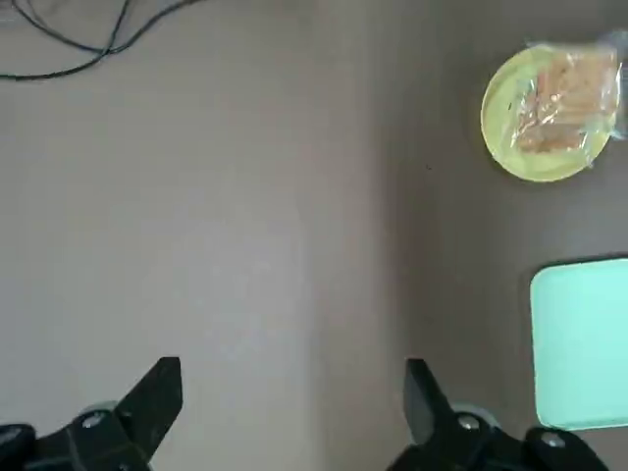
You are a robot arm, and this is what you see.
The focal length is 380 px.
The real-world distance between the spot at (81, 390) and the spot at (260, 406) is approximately 12 inches.
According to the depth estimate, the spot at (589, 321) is 23 inches from the camera.
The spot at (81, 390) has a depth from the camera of 25 inches.
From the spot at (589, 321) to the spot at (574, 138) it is 11 inches.
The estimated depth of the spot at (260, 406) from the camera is 24 inches.
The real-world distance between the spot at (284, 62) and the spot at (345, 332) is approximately 16 inches.
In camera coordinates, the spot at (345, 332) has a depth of 24 inches.
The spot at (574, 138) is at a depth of 21 inches.
